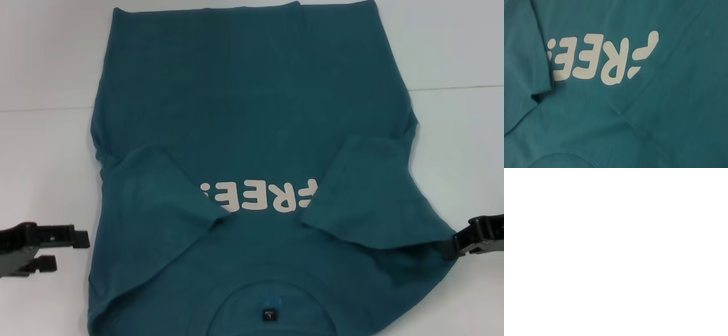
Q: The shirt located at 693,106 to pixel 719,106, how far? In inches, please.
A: 0.9in
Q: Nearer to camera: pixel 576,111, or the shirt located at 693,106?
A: the shirt located at 693,106
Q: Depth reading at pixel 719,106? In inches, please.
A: 10.3in
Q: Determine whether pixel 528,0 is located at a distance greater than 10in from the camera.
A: yes
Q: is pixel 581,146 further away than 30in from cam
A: no
